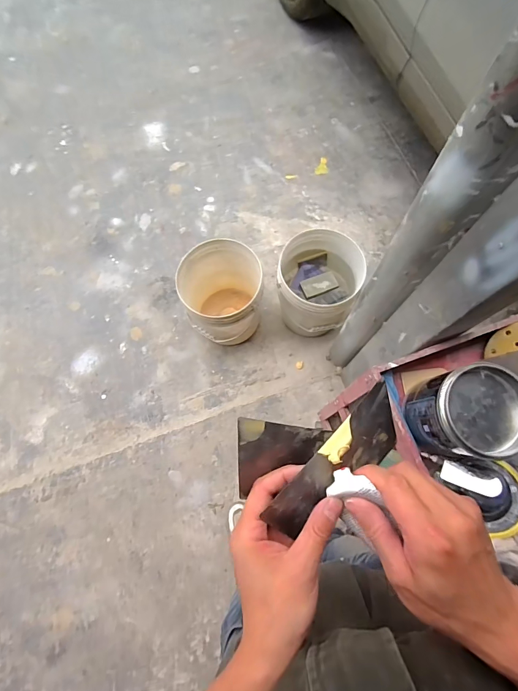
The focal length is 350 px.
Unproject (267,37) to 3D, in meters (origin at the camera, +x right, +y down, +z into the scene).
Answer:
(0.048, -1.650, 1.900)

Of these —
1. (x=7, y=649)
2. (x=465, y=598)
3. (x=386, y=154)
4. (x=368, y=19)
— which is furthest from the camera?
(x=386, y=154)

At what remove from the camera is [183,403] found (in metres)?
1.453

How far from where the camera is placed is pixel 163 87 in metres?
1.825

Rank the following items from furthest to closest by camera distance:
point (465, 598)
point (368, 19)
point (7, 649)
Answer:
point (368, 19), point (7, 649), point (465, 598)

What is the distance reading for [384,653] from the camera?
211 mm

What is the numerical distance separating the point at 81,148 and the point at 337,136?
1255 mm

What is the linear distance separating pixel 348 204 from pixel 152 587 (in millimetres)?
1763

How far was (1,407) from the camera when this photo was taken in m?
1.454

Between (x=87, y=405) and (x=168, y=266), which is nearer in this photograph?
(x=87, y=405)

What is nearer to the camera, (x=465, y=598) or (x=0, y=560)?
(x=465, y=598)

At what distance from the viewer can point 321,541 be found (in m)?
0.262

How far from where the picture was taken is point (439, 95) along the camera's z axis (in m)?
1.256

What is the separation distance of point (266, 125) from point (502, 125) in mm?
1629

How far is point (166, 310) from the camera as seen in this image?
155.8cm

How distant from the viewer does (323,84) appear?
182.9 centimetres

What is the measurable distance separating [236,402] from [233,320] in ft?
1.298

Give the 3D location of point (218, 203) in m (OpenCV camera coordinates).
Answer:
(-0.194, -0.675, 1.687)

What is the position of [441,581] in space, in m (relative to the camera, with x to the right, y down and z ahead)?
(0.119, 0.154, 0.231)

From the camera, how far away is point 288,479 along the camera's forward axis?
0.905 ft

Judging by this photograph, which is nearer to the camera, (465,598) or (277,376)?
(465,598)

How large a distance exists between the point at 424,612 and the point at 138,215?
5.790 ft

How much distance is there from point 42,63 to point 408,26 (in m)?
1.792
